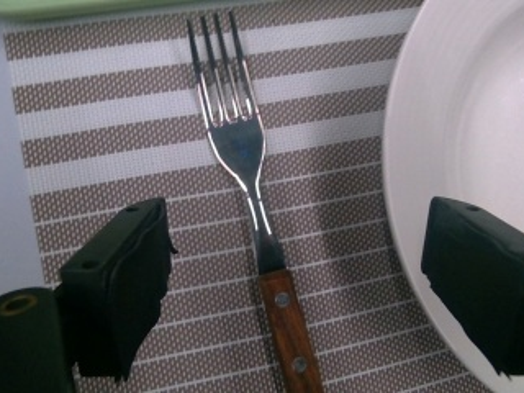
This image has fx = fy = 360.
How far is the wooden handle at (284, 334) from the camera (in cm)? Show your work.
Real size ~ 1.3 cm
Endpoints: (273, 338), (305, 329)
Size in pixels = sqrt((305 - 273)**2 + (338 - 329)**2) = 33 px
Depth = focal length * real size / size in pixels = 360 * 1.3 / 33 = 14.2 cm
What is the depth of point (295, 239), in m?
0.156
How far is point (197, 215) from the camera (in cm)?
15.1
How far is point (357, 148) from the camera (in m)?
0.160
